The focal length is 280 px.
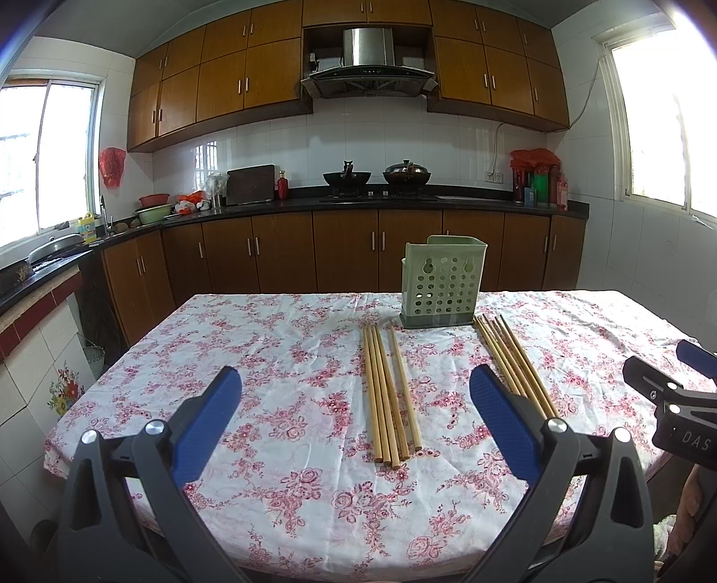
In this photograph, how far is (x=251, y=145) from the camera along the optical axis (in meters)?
1.911

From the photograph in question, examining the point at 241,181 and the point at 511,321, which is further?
the point at 241,181

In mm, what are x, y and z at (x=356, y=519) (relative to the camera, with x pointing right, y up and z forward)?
(0, -179, 162)

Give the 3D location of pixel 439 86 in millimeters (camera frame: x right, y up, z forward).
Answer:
(547, 1369, 1391)

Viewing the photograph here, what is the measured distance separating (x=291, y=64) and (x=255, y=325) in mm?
1832

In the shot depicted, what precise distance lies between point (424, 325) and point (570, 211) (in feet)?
6.234

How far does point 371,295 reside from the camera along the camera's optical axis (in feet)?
1.924

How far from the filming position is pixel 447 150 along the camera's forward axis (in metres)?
1.882

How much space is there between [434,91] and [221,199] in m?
1.848

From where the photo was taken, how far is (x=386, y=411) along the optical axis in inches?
10.87

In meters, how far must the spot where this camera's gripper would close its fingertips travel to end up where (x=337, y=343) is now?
0.291

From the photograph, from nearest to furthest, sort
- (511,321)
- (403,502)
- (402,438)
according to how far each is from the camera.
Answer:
(403,502) < (402,438) < (511,321)

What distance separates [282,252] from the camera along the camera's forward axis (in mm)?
1625

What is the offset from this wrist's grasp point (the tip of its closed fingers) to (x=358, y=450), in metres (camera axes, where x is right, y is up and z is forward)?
(0.001, -0.115, 0.102)

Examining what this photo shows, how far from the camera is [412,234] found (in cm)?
157.1

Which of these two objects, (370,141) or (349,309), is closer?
(349,309)

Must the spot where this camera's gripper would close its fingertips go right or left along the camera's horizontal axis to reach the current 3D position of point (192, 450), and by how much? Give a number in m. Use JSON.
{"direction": "left", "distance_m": 0.051}

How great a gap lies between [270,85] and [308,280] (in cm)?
137.5

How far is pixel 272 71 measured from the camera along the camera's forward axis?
53.37 inches

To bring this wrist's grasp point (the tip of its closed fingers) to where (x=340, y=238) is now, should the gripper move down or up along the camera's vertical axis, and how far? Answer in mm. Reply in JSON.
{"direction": "up", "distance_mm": 352}

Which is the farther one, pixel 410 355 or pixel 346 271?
pixel 346 271

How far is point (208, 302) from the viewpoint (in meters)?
0.564

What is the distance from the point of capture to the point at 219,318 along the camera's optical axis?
1.624 ft

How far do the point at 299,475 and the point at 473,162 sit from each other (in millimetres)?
2310

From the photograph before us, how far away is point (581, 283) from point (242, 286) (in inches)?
97.08

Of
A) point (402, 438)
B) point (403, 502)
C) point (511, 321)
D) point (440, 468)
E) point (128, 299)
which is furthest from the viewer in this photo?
point (128, 299)

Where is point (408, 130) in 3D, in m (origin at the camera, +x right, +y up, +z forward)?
(0.401, 1.255, 1.841)
